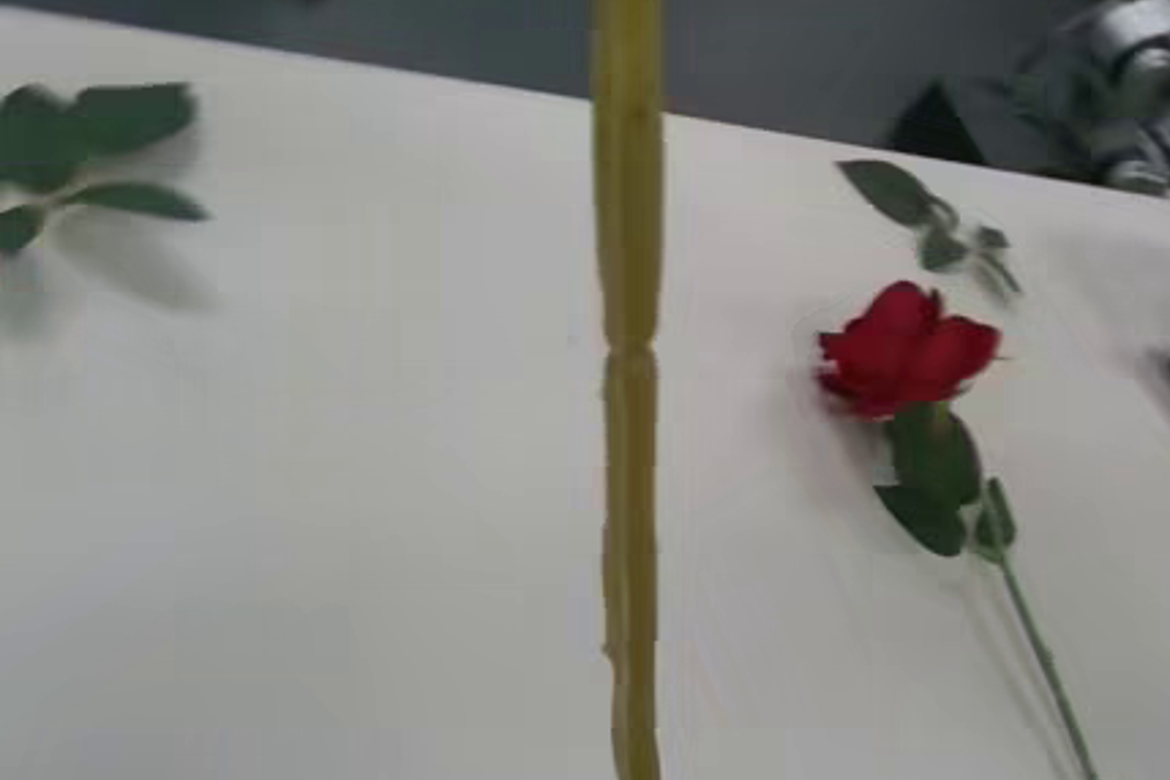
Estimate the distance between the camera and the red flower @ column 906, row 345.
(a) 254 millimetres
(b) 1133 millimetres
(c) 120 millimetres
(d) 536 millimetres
d
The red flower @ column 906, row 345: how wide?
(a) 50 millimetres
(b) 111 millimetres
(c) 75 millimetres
c
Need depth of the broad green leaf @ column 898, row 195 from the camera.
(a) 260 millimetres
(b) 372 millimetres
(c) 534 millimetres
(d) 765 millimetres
d
